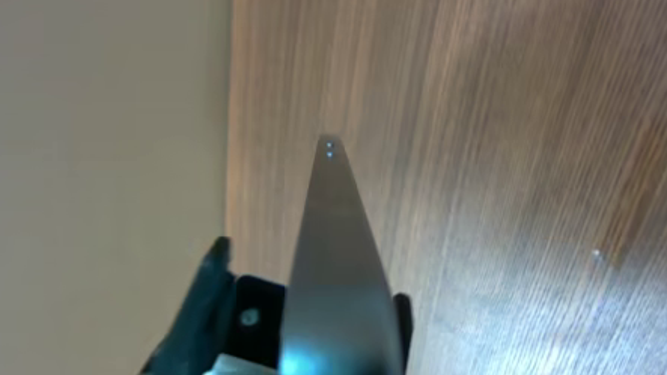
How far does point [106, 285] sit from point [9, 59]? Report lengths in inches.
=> 9 in
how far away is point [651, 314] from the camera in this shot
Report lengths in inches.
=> 11 in
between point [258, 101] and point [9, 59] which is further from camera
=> point [258, 101]
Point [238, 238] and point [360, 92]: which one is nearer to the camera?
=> point [360, 92]
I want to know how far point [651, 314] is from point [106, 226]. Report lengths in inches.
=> 18 in
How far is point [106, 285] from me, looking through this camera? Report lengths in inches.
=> 19 in
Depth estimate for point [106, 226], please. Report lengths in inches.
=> 18 in
